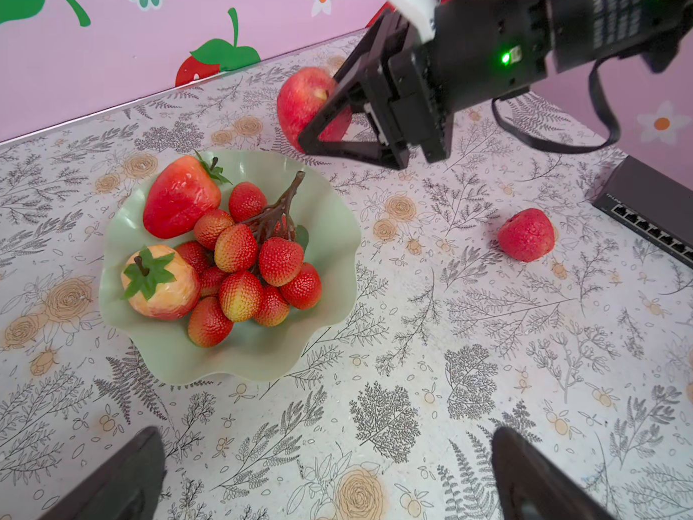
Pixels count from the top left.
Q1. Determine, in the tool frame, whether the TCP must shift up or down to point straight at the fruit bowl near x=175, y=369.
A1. down

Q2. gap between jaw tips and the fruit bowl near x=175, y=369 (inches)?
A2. approximately 8.1 in

